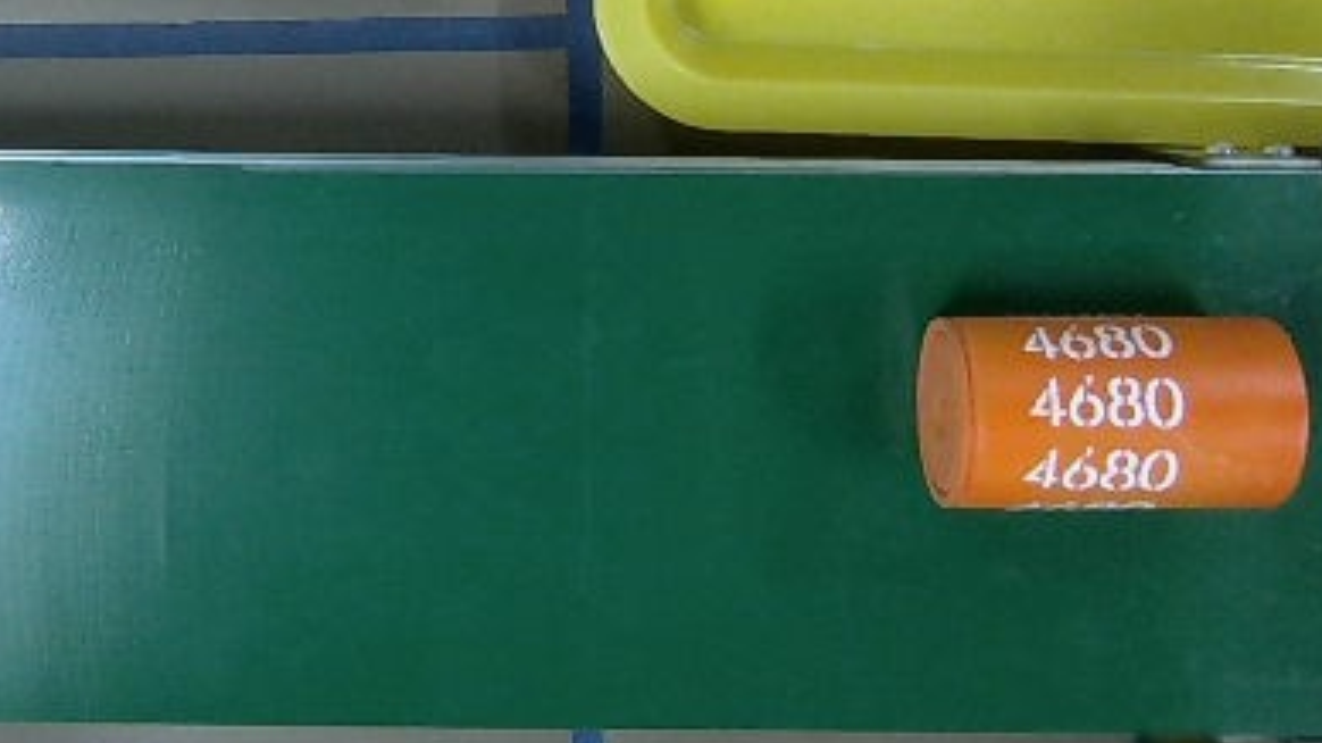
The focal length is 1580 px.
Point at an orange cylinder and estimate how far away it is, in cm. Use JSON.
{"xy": [1040, 410], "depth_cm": 37.3}
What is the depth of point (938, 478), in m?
0.388
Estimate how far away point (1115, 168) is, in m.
0.402
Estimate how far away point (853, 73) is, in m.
0.443
